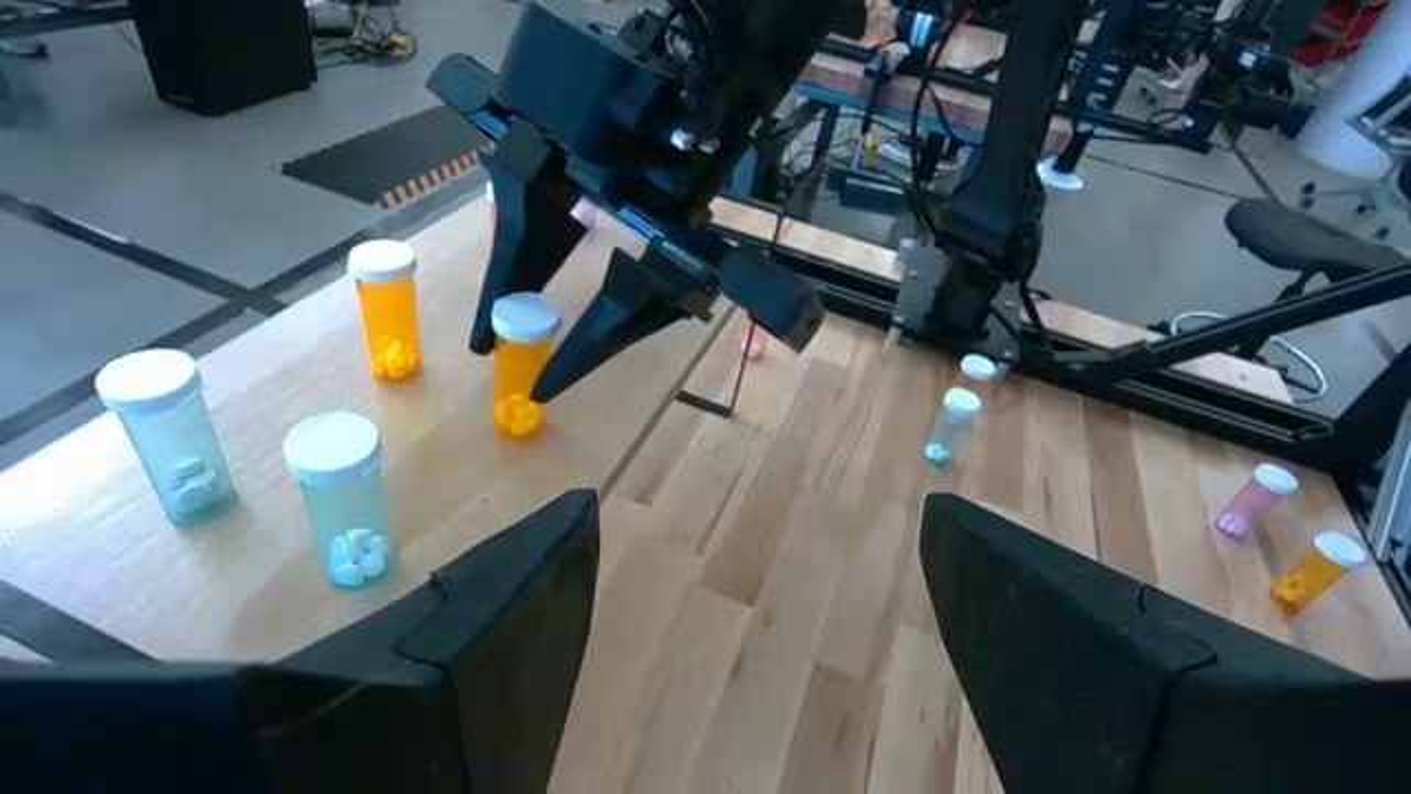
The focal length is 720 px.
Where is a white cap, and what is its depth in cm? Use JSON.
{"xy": [148, 382], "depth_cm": 22.8}
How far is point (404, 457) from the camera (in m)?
0.299
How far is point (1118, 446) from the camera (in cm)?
63.5
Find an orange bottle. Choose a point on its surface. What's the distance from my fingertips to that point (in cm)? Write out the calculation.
Where the fingertips would meet: pixel (776, 528), depth ≈ 11.0 cm
Orange bottle: pixel (384, 256), depth ≈ 30.4 cm
Ahead = object depth - fingertip depth = 30.4 - 11.0 = 19.4 cm
Right of the fingertips ≈ -14.9 cm
Down from the fingertips ≈ -8.2 cm
Total distance = sqrt(ahead^2 + right^2 + down^2) = sqrt(19.4^2 + (-14.9)^2 + (-8.2)^2) = 25.8 cm
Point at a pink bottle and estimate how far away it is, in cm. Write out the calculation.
Pixel: (1271, 486)
Opposite edges: (1225, 531), (1285, 470)
Size in the image = sqrt((1285 - 1225)^2 + (531 - 470)^2) = 86 px
Physical size ≈ 6.5 cm
Depth = focal length * physical size / size in the image = 720 * 6.5 / 86 = 54.4 cm
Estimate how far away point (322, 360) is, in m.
0.337
